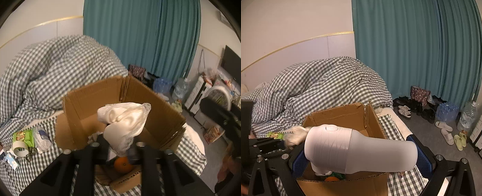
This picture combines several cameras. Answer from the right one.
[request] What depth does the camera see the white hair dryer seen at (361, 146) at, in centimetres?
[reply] approximately 7.7 centimetres
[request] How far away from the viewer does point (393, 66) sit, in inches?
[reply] approximately 59.8 inches
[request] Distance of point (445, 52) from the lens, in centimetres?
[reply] approximately 137.1 centimetres
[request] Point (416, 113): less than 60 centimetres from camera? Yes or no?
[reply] no
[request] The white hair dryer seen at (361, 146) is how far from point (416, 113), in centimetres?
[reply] approximately 166.7 centimetres
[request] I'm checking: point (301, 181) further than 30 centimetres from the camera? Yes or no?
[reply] no
